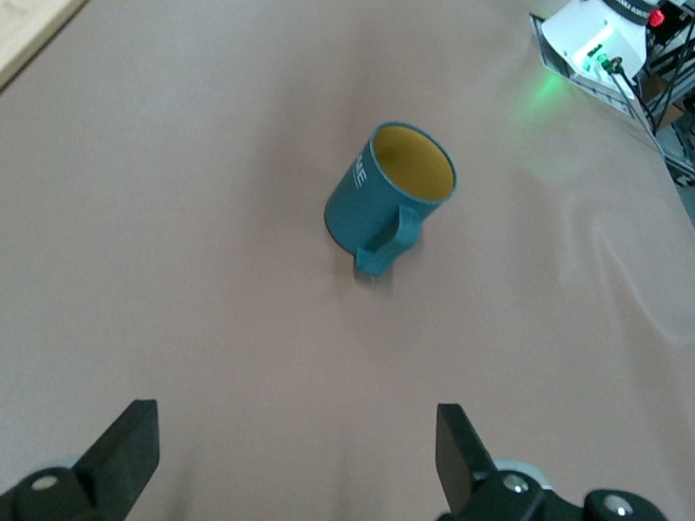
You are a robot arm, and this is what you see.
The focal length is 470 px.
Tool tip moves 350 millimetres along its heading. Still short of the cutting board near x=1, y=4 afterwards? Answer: Nope
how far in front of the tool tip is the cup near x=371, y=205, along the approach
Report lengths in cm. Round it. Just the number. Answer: 21
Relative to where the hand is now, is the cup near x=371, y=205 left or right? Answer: right
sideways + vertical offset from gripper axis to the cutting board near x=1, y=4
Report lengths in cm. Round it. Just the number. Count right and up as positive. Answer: -26, 23
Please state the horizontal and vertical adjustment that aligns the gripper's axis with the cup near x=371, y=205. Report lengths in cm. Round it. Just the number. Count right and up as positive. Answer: 4, 7
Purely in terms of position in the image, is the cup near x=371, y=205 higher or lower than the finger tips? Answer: Higher
